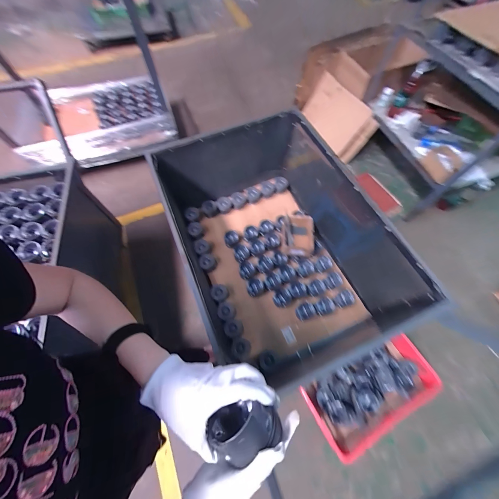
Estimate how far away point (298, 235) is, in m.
1.216
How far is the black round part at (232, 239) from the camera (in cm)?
135.2
